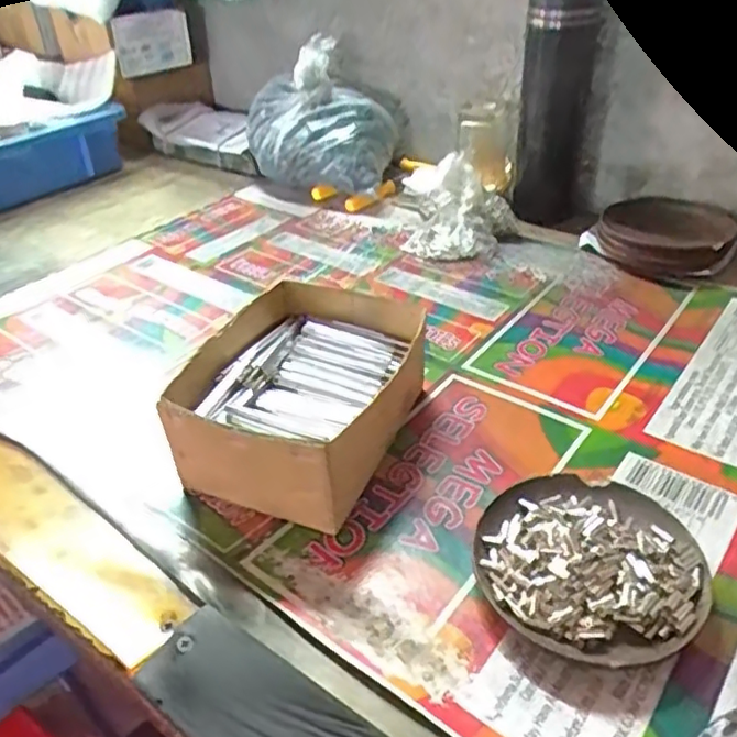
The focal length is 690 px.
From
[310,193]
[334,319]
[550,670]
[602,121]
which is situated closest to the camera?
[550,670]

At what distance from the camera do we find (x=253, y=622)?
35.3cm

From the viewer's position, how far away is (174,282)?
65.3 centimetres

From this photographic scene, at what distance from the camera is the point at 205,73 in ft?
3.047

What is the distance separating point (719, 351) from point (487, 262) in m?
0.215

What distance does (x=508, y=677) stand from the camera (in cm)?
32.2

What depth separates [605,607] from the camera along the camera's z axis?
0.327m

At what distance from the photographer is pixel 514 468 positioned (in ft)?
1.409

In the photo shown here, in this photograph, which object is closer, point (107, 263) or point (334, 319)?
point (334, 319)

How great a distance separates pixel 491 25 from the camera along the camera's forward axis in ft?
2.280

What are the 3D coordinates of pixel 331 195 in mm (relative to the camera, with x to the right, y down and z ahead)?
(-40, -190, 755)

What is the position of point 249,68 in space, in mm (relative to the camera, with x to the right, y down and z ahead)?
(-156, -391, 896)

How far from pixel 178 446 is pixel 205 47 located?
0.712 meters

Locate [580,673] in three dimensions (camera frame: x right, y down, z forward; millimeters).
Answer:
(99, 143, 322)

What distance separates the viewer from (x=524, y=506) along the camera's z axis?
388 mm

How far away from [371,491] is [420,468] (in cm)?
3.7

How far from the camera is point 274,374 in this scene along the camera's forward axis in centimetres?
46.1

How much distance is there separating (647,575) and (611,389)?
178mm

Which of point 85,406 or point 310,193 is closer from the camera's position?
point 85,406

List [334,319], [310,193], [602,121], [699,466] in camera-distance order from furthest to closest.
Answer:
[310,193] > [602,121] > [334,319] > [699,466]

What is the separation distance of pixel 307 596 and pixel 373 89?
637 mm

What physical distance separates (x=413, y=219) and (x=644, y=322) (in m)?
0.268

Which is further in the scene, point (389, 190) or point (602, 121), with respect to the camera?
point (389, 190)
